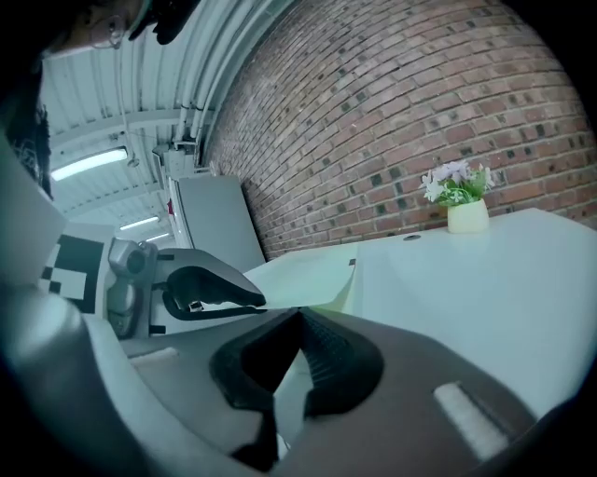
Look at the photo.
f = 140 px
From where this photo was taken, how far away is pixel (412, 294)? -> 17cm.
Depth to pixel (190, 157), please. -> 178cm.
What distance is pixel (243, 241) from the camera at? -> 108cm.
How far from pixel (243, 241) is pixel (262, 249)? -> 25cm.
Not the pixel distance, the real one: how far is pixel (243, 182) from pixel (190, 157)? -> 159cm.
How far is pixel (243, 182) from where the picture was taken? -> 119cm.
